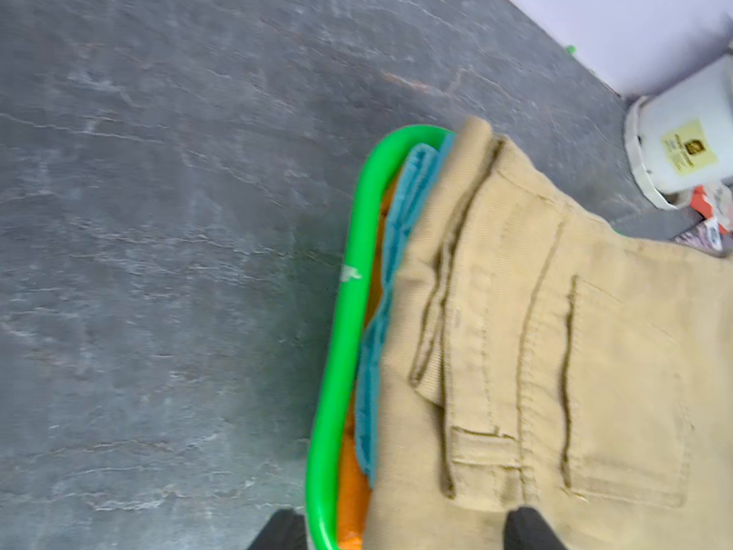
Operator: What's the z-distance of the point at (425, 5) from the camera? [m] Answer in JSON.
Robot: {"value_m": 0.453}
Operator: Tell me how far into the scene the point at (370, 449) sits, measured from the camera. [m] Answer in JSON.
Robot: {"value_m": 0.201}
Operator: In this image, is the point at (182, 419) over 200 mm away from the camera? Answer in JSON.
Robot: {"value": true}
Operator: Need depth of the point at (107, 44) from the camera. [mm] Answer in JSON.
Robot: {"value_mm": 292}
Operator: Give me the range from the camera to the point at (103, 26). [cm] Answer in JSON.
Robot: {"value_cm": 29.2}
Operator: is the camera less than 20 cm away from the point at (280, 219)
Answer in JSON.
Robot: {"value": false}
